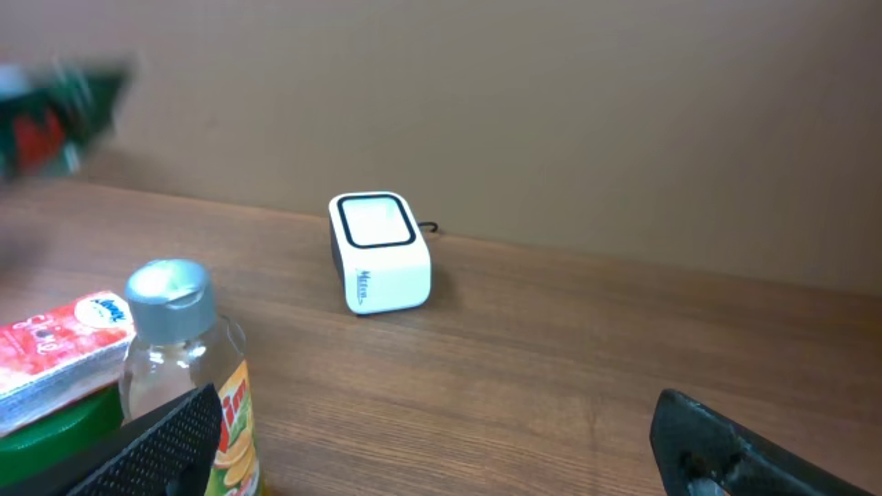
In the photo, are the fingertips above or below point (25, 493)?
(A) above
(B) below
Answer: A
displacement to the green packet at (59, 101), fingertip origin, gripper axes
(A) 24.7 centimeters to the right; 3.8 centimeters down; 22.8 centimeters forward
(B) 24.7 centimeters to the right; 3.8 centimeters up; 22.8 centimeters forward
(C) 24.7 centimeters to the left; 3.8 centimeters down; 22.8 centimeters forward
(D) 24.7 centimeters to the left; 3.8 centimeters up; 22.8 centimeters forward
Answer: D
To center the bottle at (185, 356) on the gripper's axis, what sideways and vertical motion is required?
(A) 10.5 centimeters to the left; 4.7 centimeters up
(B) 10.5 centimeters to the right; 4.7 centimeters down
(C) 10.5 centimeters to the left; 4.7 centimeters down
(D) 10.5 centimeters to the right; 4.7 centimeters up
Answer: C
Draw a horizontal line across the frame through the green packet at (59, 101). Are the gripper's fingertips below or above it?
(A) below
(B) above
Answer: A
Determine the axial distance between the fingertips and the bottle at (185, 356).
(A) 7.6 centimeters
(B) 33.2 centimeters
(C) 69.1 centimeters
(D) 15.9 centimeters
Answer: A
